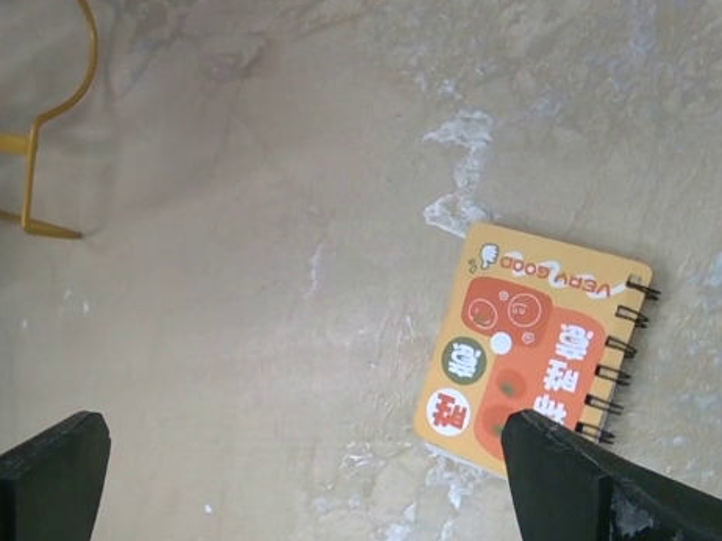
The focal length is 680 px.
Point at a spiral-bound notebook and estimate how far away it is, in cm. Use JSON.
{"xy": [528, 351], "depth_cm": 29.3}
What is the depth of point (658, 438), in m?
0.276
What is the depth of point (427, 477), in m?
0.333
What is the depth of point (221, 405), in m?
0.403
